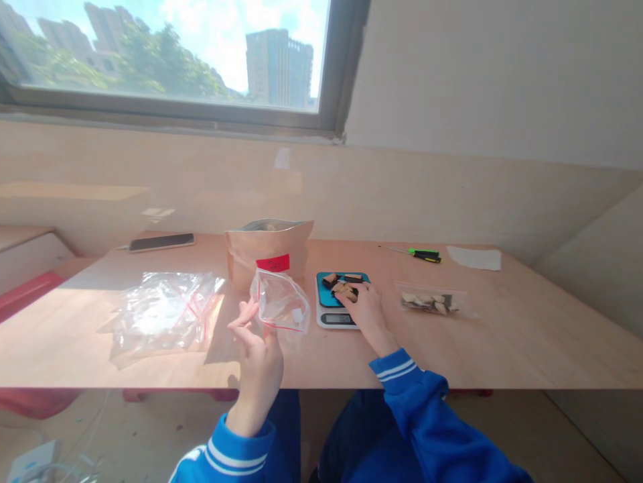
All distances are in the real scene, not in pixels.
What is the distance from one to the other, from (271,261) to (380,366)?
28.1cm

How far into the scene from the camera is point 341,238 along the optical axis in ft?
2.46

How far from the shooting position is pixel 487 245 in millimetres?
768

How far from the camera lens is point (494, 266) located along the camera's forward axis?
2.196 ft

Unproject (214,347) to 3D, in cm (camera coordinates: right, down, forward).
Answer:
(-18.4, 24.1, 35.8)

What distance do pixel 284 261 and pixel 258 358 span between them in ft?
0.76

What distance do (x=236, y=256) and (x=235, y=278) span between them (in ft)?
0.27

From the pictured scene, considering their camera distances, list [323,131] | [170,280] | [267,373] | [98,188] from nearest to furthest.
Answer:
[267,373] → [170,280] → [323,131] → [98,188]

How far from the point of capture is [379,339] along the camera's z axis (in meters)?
0.32

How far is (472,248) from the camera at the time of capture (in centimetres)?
77.0

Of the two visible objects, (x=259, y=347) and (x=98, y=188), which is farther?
(x=98, y=188)

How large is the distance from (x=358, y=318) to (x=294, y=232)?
0.23 metres

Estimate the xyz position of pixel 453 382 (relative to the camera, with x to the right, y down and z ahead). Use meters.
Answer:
(0.209, 0.299, 0.347)

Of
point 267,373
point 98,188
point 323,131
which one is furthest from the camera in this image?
point 98,188

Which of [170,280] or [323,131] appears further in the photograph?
[323,131]

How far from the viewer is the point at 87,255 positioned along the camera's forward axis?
0.71m

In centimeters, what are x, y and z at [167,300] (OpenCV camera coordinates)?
(-30.2, 15.3, 40.5)

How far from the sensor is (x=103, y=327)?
0.36m

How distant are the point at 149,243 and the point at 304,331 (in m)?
0.59

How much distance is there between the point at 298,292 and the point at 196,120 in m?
0.58

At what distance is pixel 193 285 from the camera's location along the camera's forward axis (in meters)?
0.44

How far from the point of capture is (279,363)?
0.25 metres
